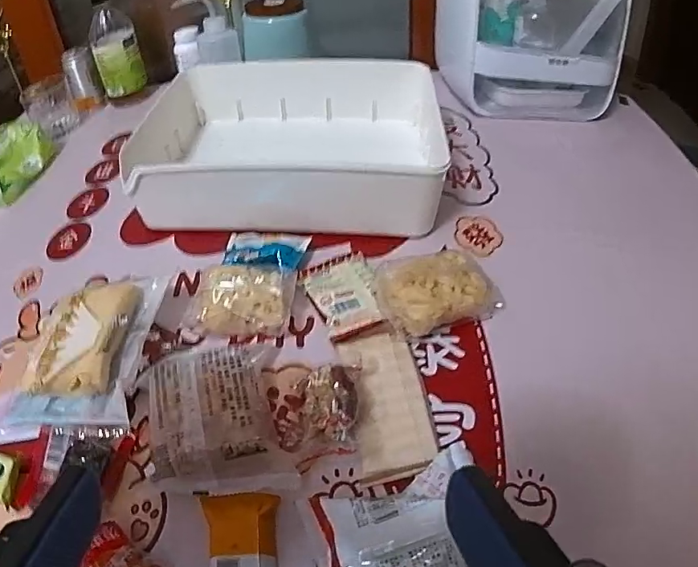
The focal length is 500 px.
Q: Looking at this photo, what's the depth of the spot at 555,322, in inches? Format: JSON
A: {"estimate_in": 16.1}
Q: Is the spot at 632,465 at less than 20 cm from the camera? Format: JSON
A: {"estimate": false}
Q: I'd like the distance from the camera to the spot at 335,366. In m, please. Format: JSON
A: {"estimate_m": 0.332}
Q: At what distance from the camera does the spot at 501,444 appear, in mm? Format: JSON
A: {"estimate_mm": 333}
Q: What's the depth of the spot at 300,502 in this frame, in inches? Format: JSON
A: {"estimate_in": 11.9}
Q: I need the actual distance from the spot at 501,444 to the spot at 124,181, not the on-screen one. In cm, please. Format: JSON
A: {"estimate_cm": 41.0}
